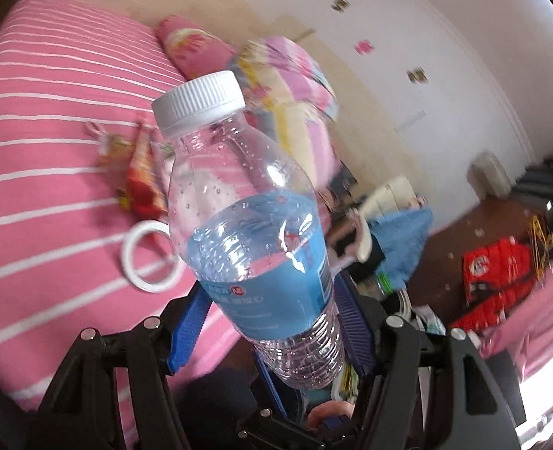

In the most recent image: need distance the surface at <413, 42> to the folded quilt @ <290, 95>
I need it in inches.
70.8 in.
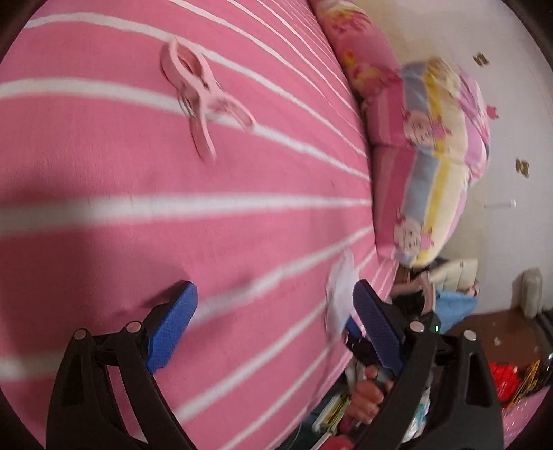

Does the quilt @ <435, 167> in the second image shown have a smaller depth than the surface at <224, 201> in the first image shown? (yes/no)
No.
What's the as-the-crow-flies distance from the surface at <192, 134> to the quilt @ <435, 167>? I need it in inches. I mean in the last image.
21.7 in.
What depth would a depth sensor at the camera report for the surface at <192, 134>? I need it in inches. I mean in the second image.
4.8 in.
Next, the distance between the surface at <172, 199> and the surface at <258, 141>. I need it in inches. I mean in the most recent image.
3.8 in.
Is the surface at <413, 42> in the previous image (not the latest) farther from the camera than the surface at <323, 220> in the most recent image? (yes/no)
Yes.
